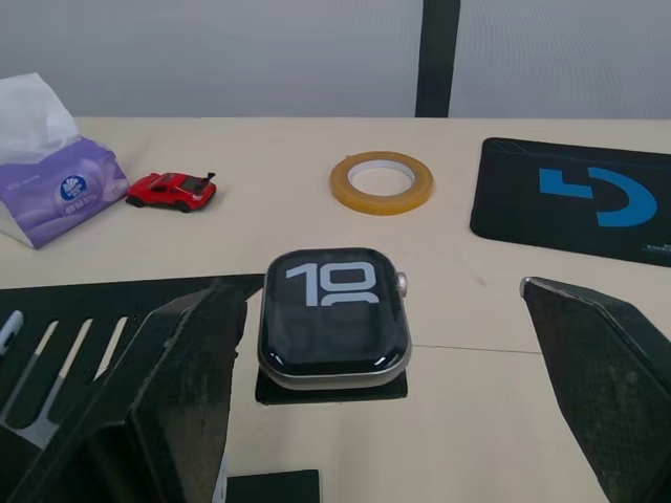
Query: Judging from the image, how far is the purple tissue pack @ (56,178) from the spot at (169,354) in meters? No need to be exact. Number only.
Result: 0.43
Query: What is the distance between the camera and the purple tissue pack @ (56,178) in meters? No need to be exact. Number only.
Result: 0.40
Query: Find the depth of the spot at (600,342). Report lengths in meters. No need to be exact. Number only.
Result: 0.07
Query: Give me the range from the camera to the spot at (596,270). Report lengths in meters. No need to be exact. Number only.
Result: 0.35
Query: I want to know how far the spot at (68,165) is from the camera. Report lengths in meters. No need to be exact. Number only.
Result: 0.42
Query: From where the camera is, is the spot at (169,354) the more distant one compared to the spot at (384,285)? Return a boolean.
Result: False
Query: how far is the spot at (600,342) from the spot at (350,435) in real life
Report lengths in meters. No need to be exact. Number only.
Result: 0.21
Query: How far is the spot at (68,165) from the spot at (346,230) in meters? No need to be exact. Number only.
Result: 0.29
